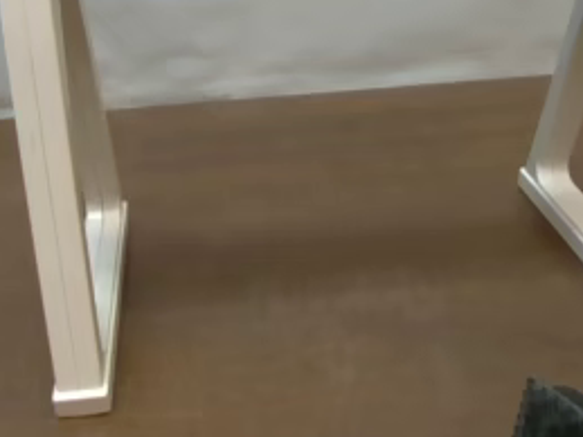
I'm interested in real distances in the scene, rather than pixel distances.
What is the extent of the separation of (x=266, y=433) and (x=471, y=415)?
9.1 cm

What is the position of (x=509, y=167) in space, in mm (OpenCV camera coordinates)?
(152, -36, 531)

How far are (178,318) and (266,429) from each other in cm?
9.1

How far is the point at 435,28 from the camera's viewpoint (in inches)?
25.36

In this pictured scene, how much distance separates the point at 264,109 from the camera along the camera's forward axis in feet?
2.048

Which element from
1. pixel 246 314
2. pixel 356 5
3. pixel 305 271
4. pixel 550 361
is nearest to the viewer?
pixel 550 361

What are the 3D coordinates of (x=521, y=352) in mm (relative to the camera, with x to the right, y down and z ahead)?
(111, 65, 376)

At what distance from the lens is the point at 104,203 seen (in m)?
0.453

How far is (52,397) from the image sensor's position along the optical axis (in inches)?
13.33

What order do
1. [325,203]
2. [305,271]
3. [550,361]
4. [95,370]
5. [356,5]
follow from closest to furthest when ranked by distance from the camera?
[95,370] < [550,361] < [305,271] < [325,203] < [356,5]

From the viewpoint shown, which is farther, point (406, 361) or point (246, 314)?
point (246, 314)

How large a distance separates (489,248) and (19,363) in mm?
273

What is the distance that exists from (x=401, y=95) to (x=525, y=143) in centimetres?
12.3

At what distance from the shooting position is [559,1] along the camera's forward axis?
2.130 ft

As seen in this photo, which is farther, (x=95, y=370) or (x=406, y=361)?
(x=406, y=361)

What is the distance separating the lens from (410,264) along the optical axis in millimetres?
438

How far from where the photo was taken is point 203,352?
1.239 ft

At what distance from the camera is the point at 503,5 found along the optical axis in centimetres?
64.4

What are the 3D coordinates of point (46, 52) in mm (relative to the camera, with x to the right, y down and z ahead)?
(-99, -67, 289)

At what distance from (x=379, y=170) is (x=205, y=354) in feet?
0.707

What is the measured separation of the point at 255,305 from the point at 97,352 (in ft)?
0.327

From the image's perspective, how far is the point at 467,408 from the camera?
0.345 metres

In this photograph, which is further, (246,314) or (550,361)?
(246,314)
